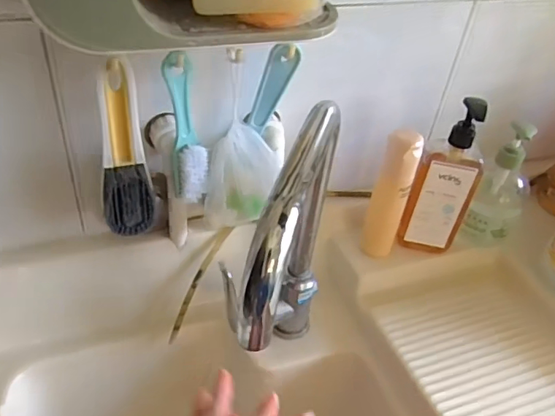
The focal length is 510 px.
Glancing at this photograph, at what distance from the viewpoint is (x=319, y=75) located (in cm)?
66.9

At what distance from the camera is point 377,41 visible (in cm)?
63.1

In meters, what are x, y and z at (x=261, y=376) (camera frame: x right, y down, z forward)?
(-0.018, 0.195, 0.589)

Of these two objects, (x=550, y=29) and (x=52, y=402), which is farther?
(x=550, y=29)

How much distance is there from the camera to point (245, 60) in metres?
0.51

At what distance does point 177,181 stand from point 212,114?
83 millimetres

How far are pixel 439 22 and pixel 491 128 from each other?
0.644 ft

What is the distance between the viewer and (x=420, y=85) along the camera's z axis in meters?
0.64

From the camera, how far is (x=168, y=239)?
592mm

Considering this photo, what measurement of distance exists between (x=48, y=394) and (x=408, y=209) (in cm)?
46.5

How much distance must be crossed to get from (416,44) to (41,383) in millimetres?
582

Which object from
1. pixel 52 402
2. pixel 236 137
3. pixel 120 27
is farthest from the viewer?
pixel 52 402

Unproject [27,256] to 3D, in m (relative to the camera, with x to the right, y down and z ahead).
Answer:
(-0.273, 0.053, 0.557)

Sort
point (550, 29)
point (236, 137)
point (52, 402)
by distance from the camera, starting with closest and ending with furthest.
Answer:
point (236, 137) < point (52, 402) < point (550, 29)

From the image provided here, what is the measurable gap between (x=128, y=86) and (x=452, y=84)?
406 mm

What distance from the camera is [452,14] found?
1.939ft

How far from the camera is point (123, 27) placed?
34.8 centimetres

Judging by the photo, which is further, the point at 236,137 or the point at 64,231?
the point at 64,231

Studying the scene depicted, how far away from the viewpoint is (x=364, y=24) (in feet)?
2.06

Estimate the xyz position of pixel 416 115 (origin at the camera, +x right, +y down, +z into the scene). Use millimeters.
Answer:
(178, -118, 650)

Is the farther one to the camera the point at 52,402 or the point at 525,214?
the point at 525,214

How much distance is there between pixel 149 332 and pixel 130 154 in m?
0.22

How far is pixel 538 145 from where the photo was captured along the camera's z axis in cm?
77.7
